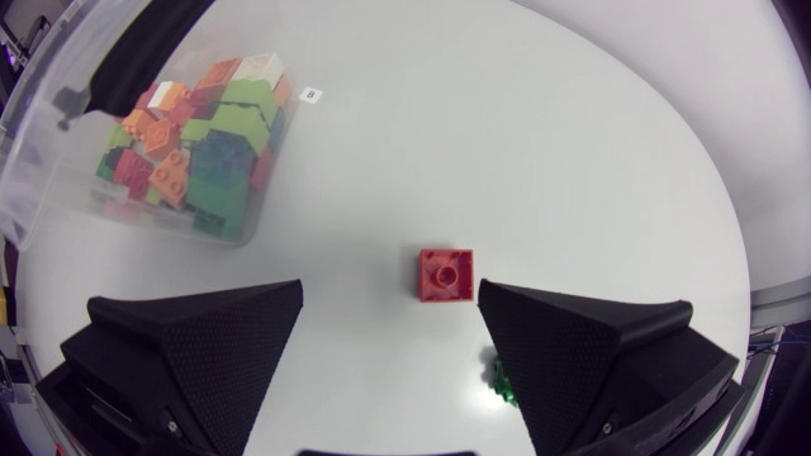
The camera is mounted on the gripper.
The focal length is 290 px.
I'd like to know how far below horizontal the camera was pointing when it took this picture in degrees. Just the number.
77
